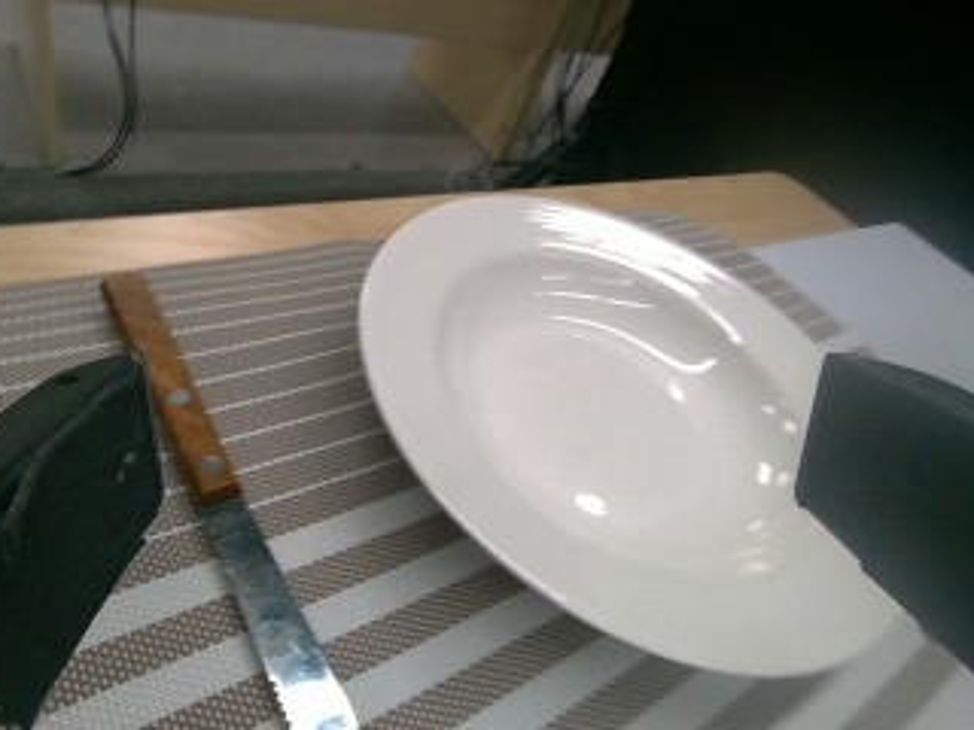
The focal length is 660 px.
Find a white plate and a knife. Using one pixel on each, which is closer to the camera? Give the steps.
White plate: pixel (595, 375), depth ≈ 27.7 cm
Knife: pixel (305, 688), depth ≈ 16.6 cm
Depths: 16.6 < 27.7
Closer: knife
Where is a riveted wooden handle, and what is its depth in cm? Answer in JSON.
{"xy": [126, 296], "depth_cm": 23.0}
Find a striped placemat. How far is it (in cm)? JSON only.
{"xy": [455, 652], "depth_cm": 18.5}
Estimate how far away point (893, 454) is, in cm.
7.8
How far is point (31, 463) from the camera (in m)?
0.064
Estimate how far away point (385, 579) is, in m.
0.195
